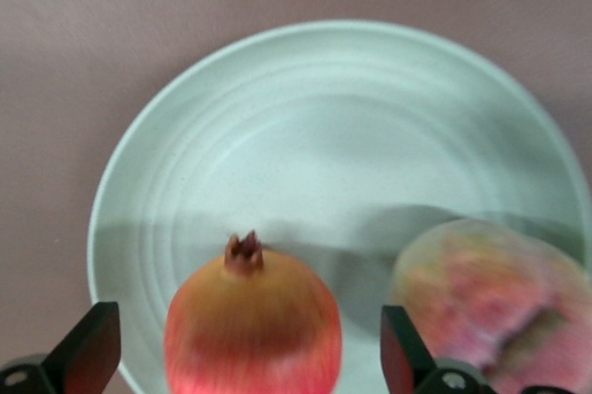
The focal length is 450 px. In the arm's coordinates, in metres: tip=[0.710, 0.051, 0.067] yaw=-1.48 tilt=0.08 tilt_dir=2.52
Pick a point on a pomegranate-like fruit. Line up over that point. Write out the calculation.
Pomegranate-like fruit: pixel (253, 340)
Spot straight below the gripper: (254, 315)
Offset right in the image: about 0.001 m
Offset up in the image: about -0.005 m
Image right, in the arm's axes = (cos(yaw), sin(yaw)) = (cos(-1.48), sin(-1.48)) = (0.091, -0.996)
Image up, in the arm's axes = (-sin(yaw), cos(yaw)) = (0.996, 0.091)
Move = offset right * image right + offset up * image up = 0.001 * (0.091, -0.996) + (-0.005) * (0.996, 0.091) = (-0.005, -0.001) m
Goal = tip + move = (0.710, 0.051) + (-0.005, -0.001) = (0.705, 0.050) m
Length of the move = sqrt((-0.005)^2 + (-0.001)^2) = 0.005 m
Already lined up (within 0.02 m)? 0.005 < 0.02, so yes
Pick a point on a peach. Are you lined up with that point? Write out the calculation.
Peach: pixel (496, 301)
Spot straight below the gripper: (254, 315)
Offset right in the image: about 0.088 m
Offset up in the image: about 0.006 m
Image right, in the arm's axes = (cos(yaw), sin(yaw)) = (cos(-1.48), sin(-1.48)) = (0.091, -0.996)
Image up, in the arm's axes = (-sin(yaw), cos(yaw)) = (0.996, 0.091)
Move = offset right * image right + offset up * image up = 0.088 * (0.091, -0.996) + 0.006 * (0.996, 0.091) = (0.014, -0.087) m
Goal = tip + move = (0.710, 0.051) + (0.014, -0.087) = (0.724, -0.036) m
Length of the move = sqrt(0.014^2 + (-0.087)^2) = 0.088 m
Lined up (within 0.02 m)? 0.088 >= 0.02, so no
